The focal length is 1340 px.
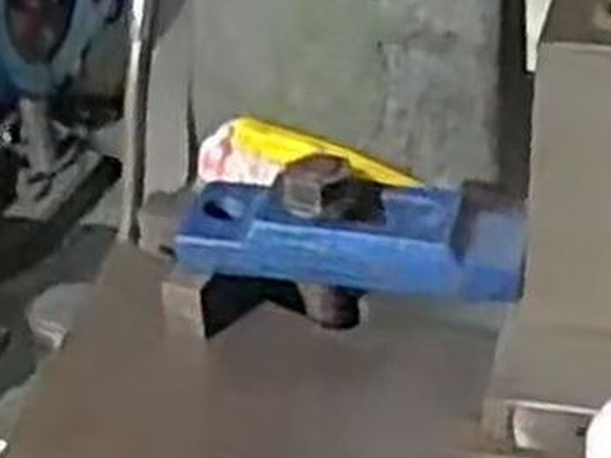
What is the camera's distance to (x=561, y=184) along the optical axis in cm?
54.1

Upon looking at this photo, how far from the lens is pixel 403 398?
1.988 feet

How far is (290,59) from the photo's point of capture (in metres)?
0.70

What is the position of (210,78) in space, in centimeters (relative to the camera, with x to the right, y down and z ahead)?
(-5.0, -8.0, 72.9)

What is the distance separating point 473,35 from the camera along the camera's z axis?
0.68 meters

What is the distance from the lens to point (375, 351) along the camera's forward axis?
0.63m

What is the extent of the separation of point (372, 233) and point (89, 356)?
5.79 inches

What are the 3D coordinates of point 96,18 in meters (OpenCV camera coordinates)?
(-0.292, -0.293, 1.922)

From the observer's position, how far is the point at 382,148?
0.72 metres

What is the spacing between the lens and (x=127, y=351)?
2.070 feet

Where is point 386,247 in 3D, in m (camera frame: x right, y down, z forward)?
(0.037, 0.008, 0.607)

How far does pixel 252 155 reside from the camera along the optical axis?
0.71 metres

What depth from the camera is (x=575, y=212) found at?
54.4 centimetres
